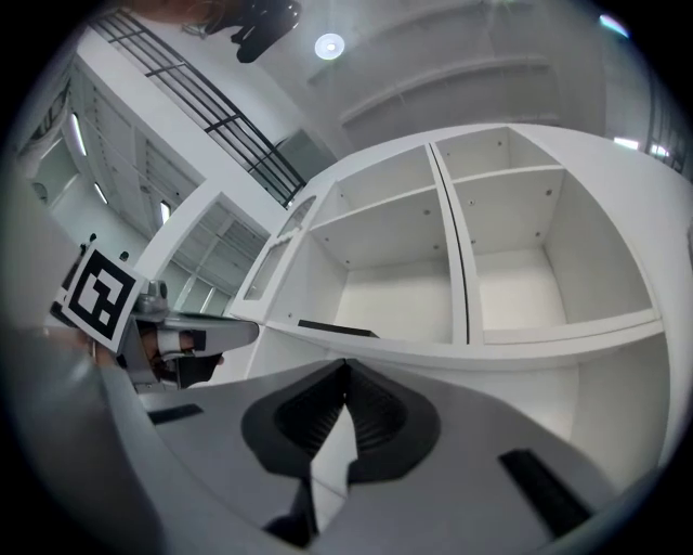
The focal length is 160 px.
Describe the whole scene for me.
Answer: A fisheye view looks past a grey gripper with black fingertips toward a white cabinet whose open compartments look mostly empty. To the left there is a square black-and-white marker, and behind it a white building interior with a black railing. A round light shines on the ceiling above.
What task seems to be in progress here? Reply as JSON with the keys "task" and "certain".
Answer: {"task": "moving a gripper near an open white shelving unit, perhaps to place or pick up something", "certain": false}
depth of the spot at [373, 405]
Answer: 7.4 cm.
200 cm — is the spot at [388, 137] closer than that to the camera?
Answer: No.
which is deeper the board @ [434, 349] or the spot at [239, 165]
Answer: The spot at [239, 165].
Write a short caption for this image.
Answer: Gripper facing a white shelving unit
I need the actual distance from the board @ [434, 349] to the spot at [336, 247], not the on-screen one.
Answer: 46.1 cm.
